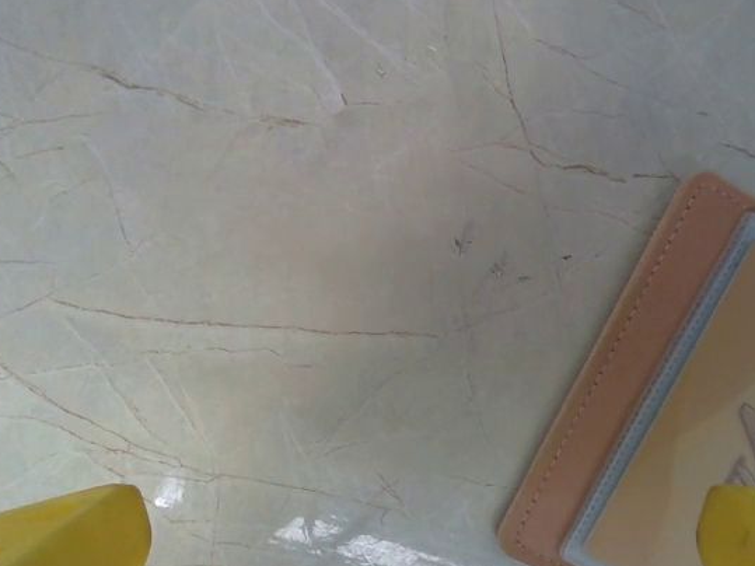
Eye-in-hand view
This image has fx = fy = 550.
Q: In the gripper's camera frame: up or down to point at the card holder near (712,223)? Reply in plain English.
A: It's up.
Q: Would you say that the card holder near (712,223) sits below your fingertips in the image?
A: No.
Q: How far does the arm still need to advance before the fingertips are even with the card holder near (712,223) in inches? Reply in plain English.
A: That'd be 2.4 in.
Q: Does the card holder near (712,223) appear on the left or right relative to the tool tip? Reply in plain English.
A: Right for the card holder near (712,223).
